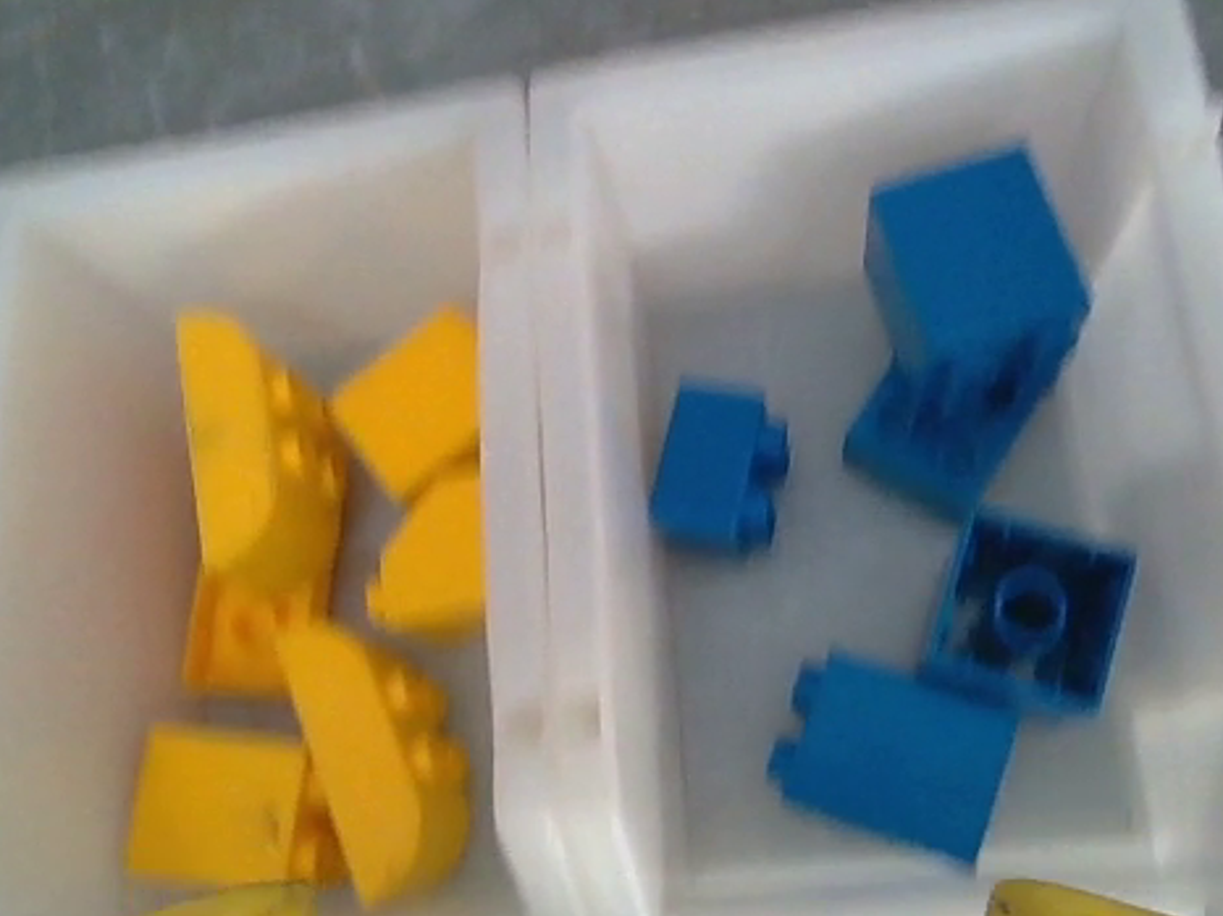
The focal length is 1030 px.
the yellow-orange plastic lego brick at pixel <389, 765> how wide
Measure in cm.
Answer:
2.8 cm
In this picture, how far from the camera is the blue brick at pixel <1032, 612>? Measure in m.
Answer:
0.197 m
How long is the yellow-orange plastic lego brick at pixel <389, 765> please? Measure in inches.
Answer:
2.3 in
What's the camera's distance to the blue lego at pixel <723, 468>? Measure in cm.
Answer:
21.9 cm
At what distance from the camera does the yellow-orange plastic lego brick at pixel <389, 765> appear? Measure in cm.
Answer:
21.5 cm
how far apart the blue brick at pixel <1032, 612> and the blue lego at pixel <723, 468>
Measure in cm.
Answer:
6.9 cm
